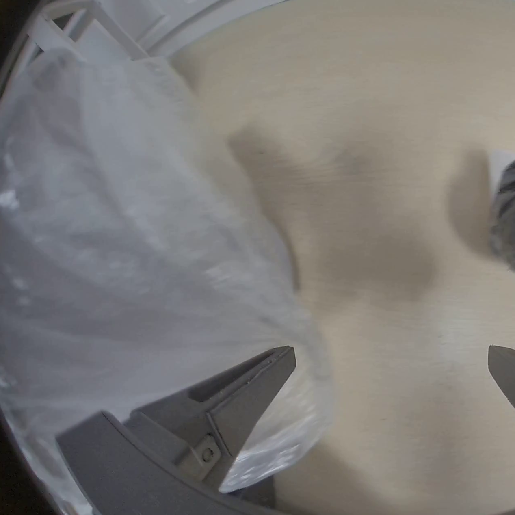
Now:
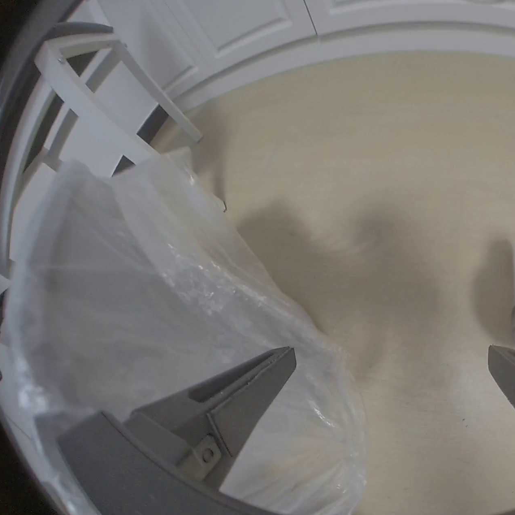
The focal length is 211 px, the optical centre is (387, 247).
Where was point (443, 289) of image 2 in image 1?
[416, 195]
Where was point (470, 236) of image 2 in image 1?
[446, 145]
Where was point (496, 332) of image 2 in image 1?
[472, 239]
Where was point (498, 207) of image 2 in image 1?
[476, 121]
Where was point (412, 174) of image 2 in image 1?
[387, 88]
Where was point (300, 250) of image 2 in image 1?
[269, 166]
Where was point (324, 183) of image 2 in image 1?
[295, 102]
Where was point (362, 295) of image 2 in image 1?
[332, 204]
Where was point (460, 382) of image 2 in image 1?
[436, 294]
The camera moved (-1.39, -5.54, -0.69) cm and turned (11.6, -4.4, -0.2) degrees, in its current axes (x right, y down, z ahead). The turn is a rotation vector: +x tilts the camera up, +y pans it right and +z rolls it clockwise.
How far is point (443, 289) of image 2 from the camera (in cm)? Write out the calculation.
Match in image 1: (416, 195)
Lens distortion: small
Without the rotation = (416, 195) rotated by (-11.6, 4.4, 0.2) degrees = (432, 238)
Parallax in y = 238 − 289 = -51 px
Pixels from centre = 238 − 247 = -9 px
Depth = (focal length × move down − pixels from centre × move ahead) / parallax = (211 × (-5.54) − (-9) × (-0.69)) / (-51) = (-1168.94 − 6.21) / (-51) = -1175.15 / (-51) = 23.0 cm
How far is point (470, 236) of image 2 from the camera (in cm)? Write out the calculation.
Match in image 1: (446, 145)
Lens distortion: too large to triangulate
Depth ≈ 23.6 cm
